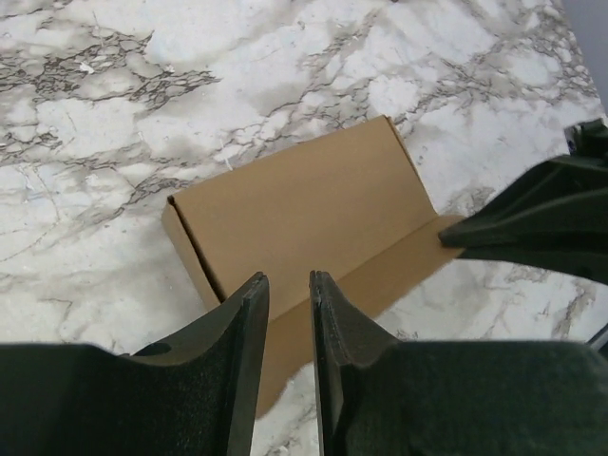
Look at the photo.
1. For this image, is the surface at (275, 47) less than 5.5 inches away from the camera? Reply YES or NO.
NO
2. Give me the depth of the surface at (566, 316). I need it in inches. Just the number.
16.7
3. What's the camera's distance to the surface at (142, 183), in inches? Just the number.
10.1
